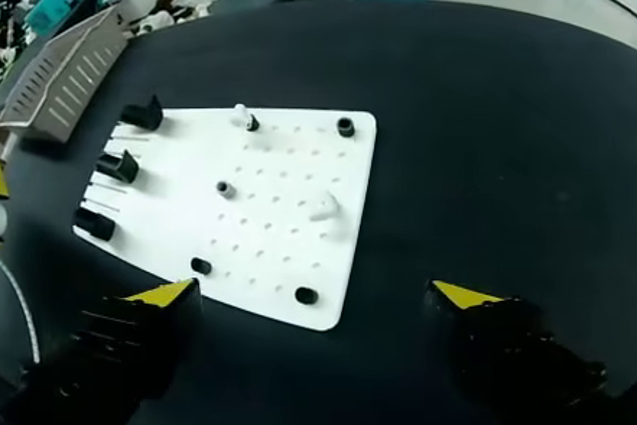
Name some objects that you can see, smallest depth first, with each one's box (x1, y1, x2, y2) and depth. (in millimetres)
1. white plastic peg: [309, 192, 339, 221]; 201 mm
2. white pegboard: [74, 108, 376, 331]; 210 mm
3. white plastic peg: [233, 104, 259, 132]; 218 mm

